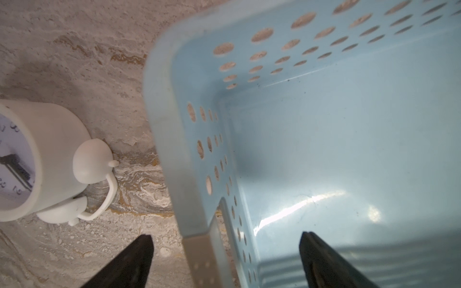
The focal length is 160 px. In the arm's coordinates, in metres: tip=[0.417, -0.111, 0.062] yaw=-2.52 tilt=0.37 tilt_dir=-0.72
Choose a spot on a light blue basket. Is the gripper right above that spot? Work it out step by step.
Light blue basket: pixel (320, 141)
Where the gripper would land: (231, 202)
Offset right in the image ≈ 0.071 m
Offset up in the image ≈ 0.050 m
Image right, in the arm's axes = (cos(yaw), sin(yaw)) = (cos(-2.52), sin(-2.52)) = (-0.813, -0.582)
Image up, in the arm's axes = (-sin(yaw), cos(yaw)) = (0.582, -0.813)
Move = offset right * image right + offset up * image up = 0.071 * (-0.813, -0.582) + 0.050 * (0.582, -0.813) = (-0.029, -0.082) m
Goal = tip + move = (0.417, -0.111) + (-0.029, -0.082) = (0.388, -0.193) m
Length of the move = sqrt((-0.029)^2 + (-0.082)^2) = 0.087 m
Lined up (within 0.02 m)? 0.087 >= 0.02, so no
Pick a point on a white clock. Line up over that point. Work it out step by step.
White clock: pixel (53, 160)
Where the gripper would land: (231, 202)
Offset right in the image ≈ -0.126 m
Offset up in the image ≈ 0.040 m
Image right, in the arm's axes = (cos(yaw), sin(yaw)) = (cos(-2.52), sin(-2.52)) = (-0.813, -0.582)
Image up, in the arm's axes = (-sin(yaw), cos(yaw)) = (0.582, -0.813)
Move = offset right * image right + offset up * image up = -0.126 * (-0.813, -0.582) + 0.040 * (0.582, -0.813) = (0.126, 0.041) m
Goal = tip + move = (0.417, -0.111) + (0.126, 0.041) = (0.543, -0.070) m
Length of the move = sqrt(0.126^2 + 0.041^2) = 0.133 m
Lined up before moving (within 0.02 m)? 0.133 >= 0.02, so no
